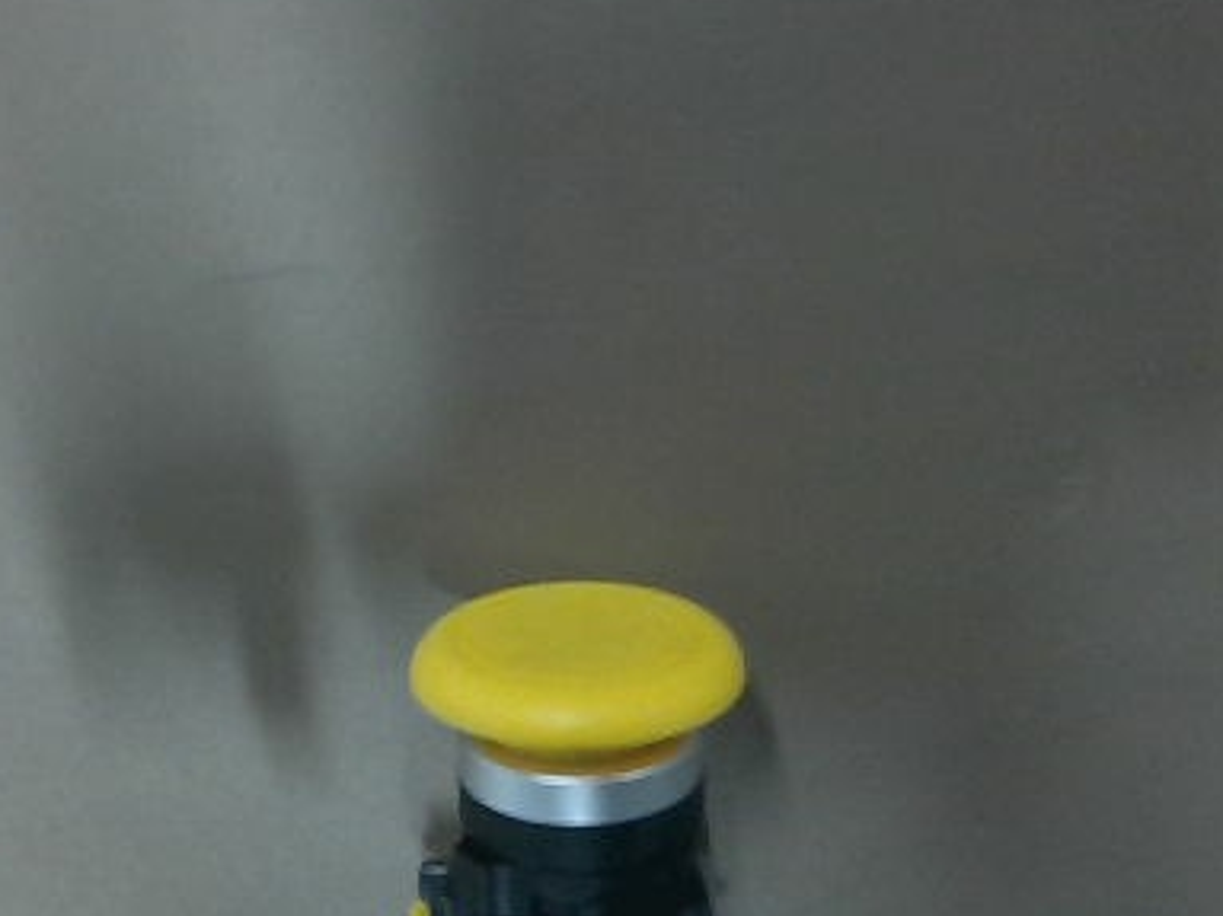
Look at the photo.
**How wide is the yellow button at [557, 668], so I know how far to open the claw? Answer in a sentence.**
My estimate is 3.7 centimeters.

